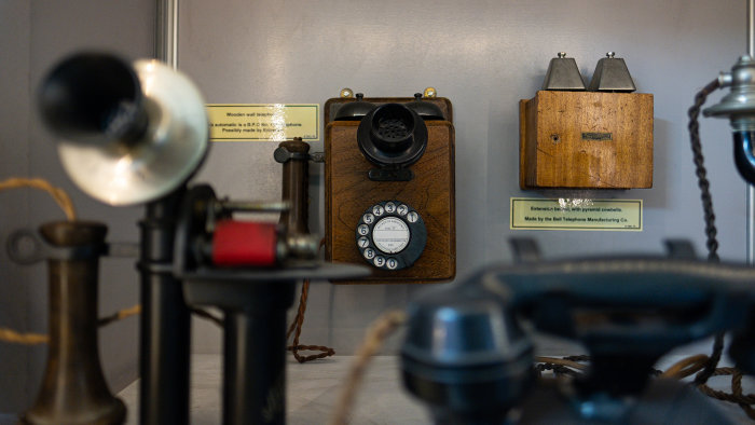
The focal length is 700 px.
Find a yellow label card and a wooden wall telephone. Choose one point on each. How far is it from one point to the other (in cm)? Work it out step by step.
Yellow label card: at (576, 214), depth ≈ 102.8 cm
Wooden wall telephone: at (392, 187), depth ≈ 91.5 cm
Gap in the image plane ≈ 27.5 cm
Depth gap = 102.8 − 91.5 = 11.3 cm
Distance = √(gap in the image plane² + depth gap²) = √(27.5² + 11.3²) = 29.7 cm
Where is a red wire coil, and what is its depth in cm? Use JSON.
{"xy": [244, 243], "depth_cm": 57.1}
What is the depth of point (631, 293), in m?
0.529
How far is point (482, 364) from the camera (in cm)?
49.2
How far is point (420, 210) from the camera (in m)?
0.913
